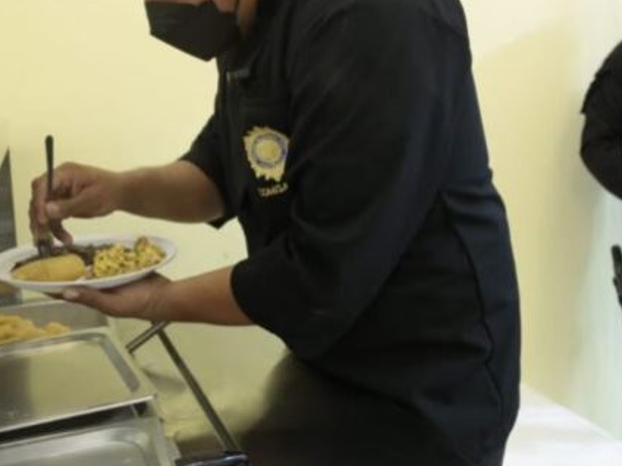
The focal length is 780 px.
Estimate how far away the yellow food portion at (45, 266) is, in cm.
98.6
